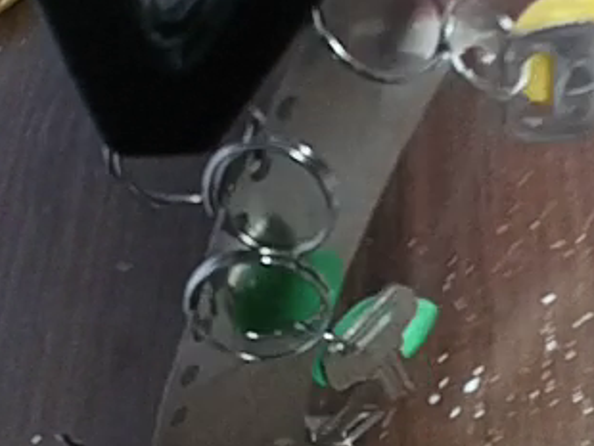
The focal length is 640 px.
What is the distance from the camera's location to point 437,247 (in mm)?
264

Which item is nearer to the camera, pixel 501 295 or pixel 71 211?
pixel 501 295

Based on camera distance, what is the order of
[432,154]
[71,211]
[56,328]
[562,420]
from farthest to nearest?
[71,211], [56,328], [432,154], [562,420]

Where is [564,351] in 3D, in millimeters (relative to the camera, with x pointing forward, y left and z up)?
(226, -100, -49)

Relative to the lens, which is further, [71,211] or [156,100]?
[71,211]

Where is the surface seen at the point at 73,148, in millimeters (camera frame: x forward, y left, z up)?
(394, 143, 46)

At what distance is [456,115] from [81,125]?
0.242m

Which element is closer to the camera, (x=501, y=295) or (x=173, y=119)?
(x=173, y=119)

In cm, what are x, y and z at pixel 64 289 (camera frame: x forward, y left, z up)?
(35.0, 13.2, -3.9)

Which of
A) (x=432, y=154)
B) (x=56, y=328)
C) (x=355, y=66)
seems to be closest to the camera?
(x=355, y=66)

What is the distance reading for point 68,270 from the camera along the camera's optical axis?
1.164 feet

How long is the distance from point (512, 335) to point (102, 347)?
8.03 inches

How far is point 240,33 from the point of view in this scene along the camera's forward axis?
68 millimetres

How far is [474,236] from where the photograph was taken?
10.18 inches

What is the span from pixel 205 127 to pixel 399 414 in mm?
195

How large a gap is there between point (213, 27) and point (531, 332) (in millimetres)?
204

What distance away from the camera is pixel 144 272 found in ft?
1.077

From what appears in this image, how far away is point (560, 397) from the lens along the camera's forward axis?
0.220 m

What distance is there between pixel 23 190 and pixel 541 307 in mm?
326

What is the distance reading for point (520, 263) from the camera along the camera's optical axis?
0.246 meters

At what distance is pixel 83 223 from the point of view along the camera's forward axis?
36.4 cm

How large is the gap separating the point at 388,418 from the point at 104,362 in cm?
15.3

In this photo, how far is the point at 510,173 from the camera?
0.261m
